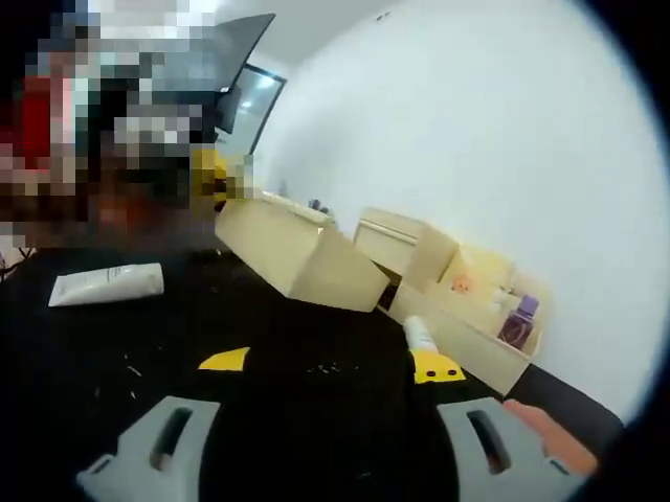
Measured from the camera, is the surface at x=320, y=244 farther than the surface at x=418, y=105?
No
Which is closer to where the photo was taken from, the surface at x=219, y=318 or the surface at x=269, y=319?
The surface at x=219, y=318
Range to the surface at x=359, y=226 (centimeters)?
Approximately 39.7 centimeters
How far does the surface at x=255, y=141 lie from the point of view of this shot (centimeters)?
Approximately 229.2 centimeters
